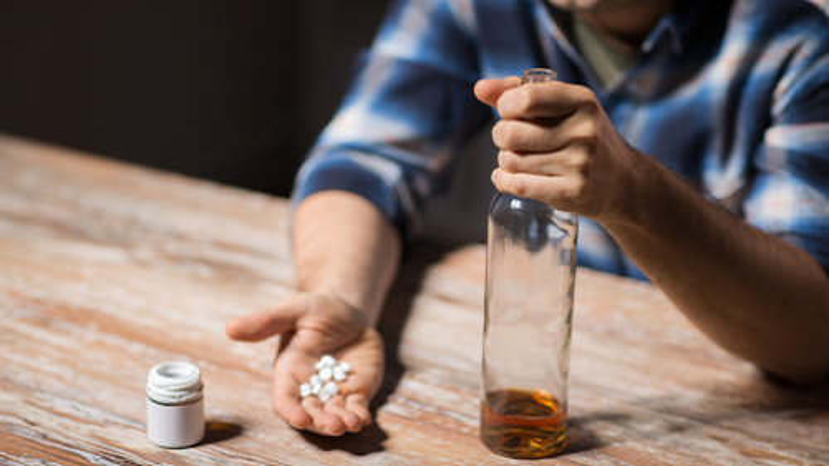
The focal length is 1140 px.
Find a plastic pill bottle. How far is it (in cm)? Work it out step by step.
Pixel: (174, 405)
Endpoints: (174, 362), (176, 446)
Size in pixels = √((176 − 174)² + (446 − 362)²) = 84 px
Real size ≈ 6.4 cm
Depth = focal length × real size ÷ size in pixels = 1140 × 6.4 ÷ 84 = 86.9 cm
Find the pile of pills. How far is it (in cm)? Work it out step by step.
Pixel: (325, 377)
Endpoints: (302, 397), (345, 362)
Size in pixels = √((345 − 302)² + (397 − 362)²) = 55 px
Real size ≈ 4.6 cm
Depth = focal length × real size ÷ size in pixels = 1140 × 4.6 ÷ 55 = 95.3 cm
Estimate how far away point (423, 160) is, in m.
1.302
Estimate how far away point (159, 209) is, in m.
1.377
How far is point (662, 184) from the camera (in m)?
0.838
